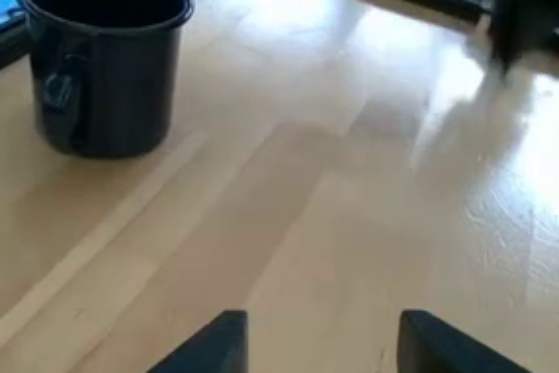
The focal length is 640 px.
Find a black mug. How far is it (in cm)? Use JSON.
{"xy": [108, 8], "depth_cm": 41.2}
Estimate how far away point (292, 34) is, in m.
0.589
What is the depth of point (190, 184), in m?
0.393
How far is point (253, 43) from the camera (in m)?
0.560
